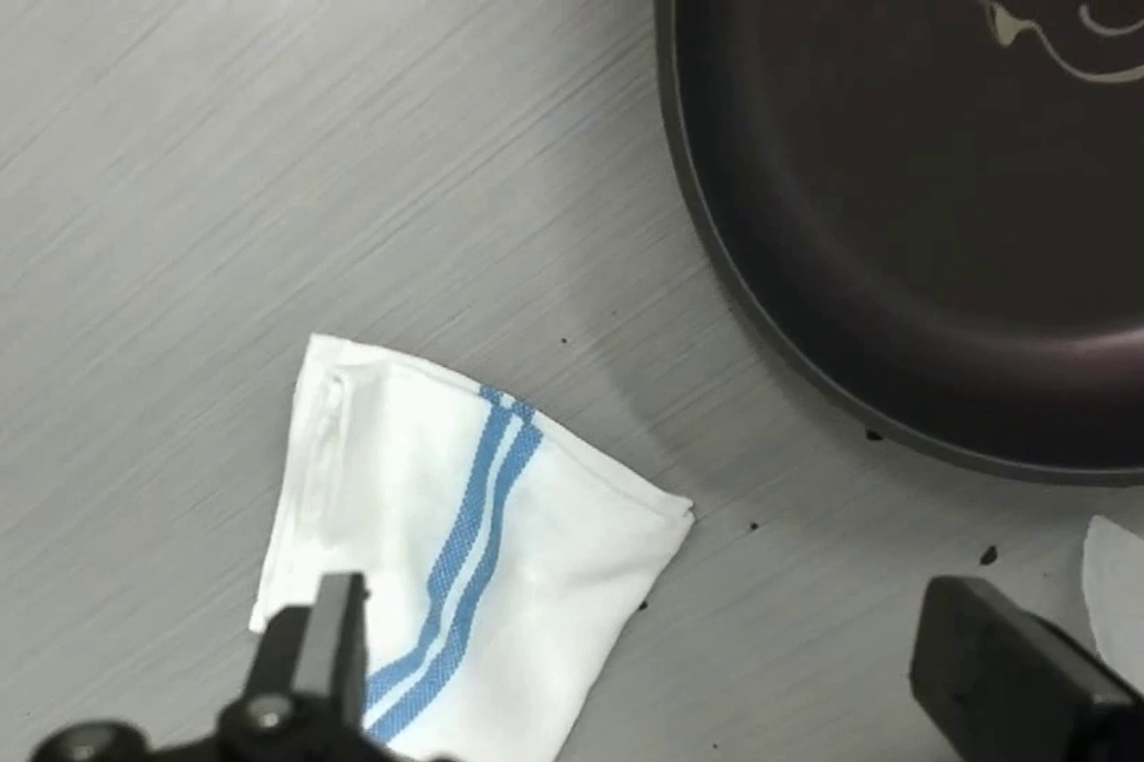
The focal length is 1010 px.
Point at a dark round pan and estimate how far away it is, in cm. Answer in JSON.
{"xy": [1005, 180], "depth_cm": 35.5}
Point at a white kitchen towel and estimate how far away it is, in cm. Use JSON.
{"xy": [510, 538], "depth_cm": 39.4}
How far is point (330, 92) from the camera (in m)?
0.36
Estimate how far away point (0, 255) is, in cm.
38.7
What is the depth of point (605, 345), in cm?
38.8
